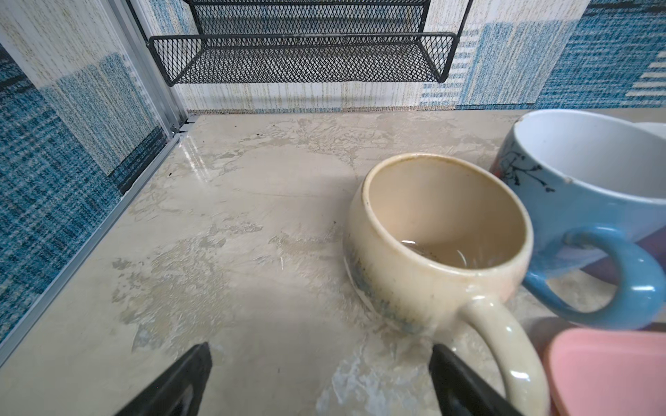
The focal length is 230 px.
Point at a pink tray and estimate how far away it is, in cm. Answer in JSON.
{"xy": [590, 367], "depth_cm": 14.6}
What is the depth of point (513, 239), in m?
0.119
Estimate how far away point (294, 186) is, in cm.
27.1
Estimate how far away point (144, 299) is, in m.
0.190
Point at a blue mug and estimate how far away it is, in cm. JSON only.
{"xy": [581, 165], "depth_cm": 16.0}
